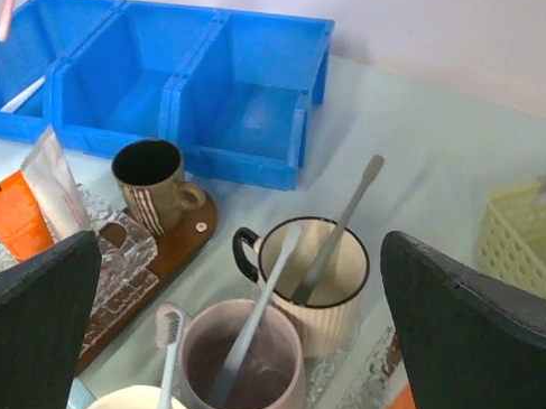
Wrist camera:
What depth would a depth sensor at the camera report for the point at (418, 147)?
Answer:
24.4 inches
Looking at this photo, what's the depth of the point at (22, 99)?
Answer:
27.0 inches
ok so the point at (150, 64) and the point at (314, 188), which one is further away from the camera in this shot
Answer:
the point at (150, 64)
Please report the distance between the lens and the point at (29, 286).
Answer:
3.8 inches
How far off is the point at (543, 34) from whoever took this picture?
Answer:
25.2 inches
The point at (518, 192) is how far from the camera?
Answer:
18.5 inches
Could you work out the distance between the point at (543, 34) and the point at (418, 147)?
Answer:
8.9 inches
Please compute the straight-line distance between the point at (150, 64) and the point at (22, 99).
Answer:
7.8 inches
